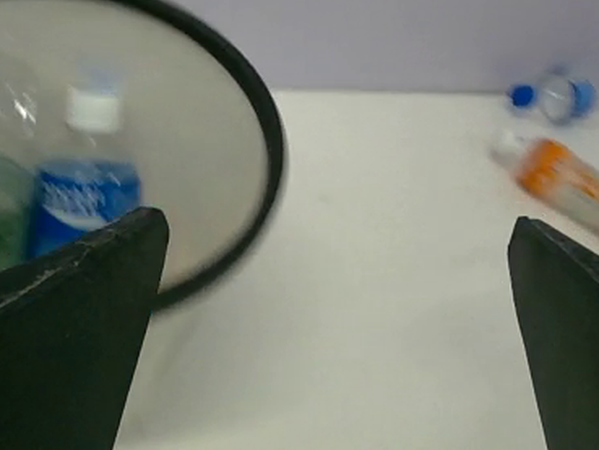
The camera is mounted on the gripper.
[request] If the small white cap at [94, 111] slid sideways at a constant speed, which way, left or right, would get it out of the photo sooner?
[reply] Left.
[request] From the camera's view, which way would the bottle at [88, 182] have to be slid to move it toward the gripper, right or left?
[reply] Right.
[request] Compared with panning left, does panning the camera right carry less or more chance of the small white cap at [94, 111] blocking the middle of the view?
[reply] Less.
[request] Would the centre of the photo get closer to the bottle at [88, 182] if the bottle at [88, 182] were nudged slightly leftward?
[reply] No.
